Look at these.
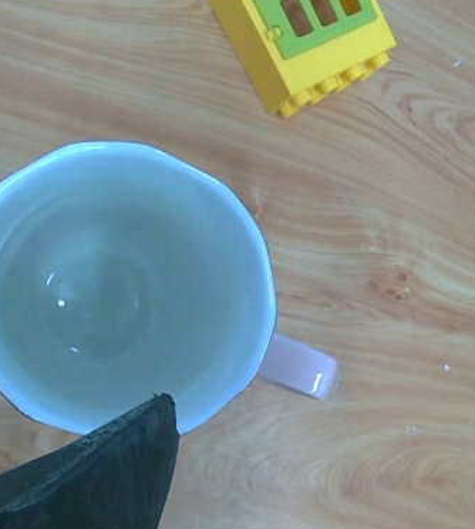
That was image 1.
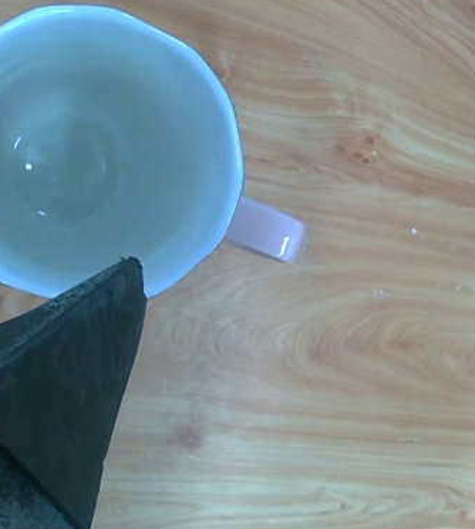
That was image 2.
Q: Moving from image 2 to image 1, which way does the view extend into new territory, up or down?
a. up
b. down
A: a
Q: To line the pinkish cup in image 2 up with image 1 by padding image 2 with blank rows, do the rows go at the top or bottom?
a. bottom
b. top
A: b
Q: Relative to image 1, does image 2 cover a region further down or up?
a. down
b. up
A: a
